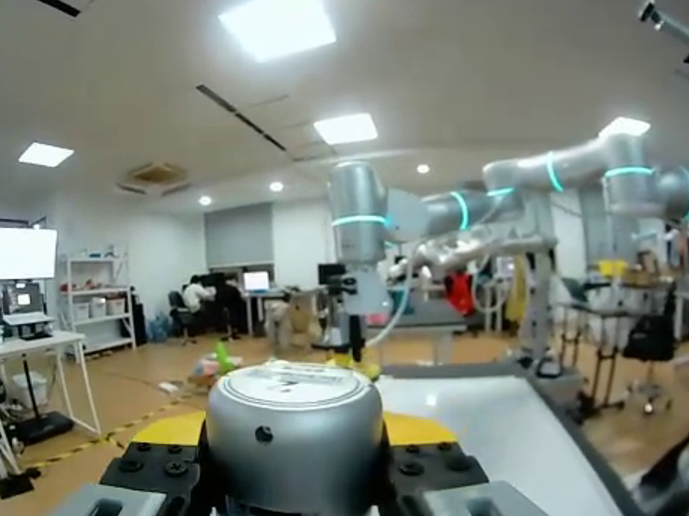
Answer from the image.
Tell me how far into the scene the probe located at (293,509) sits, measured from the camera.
2.6 in.
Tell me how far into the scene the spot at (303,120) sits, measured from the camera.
122.0 in.
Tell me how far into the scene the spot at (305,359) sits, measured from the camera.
138.8 in.
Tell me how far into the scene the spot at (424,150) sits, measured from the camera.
155.3 in.
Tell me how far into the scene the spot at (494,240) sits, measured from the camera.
63.5 in.
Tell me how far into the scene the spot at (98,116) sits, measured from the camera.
81.6 in.
